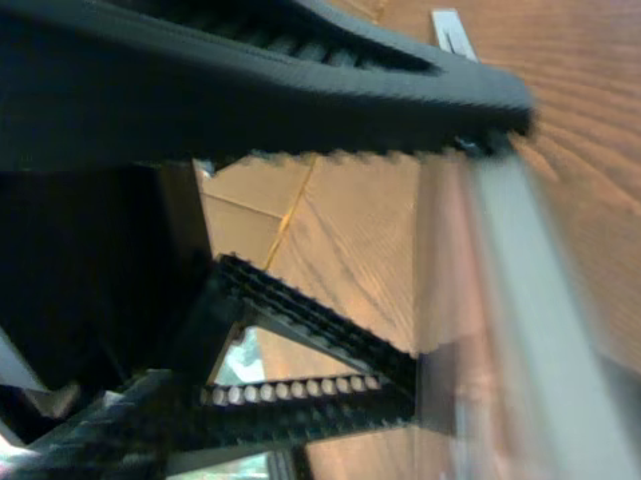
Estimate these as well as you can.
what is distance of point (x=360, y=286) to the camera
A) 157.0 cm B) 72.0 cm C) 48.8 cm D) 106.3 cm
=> C
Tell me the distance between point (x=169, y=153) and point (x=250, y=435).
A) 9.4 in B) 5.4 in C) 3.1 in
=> C
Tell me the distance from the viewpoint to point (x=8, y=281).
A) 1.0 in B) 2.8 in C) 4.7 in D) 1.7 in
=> B
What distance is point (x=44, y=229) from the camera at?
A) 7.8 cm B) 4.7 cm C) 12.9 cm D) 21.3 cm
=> A
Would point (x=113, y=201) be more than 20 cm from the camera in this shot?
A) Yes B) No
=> B
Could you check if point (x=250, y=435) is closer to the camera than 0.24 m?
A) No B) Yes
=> B
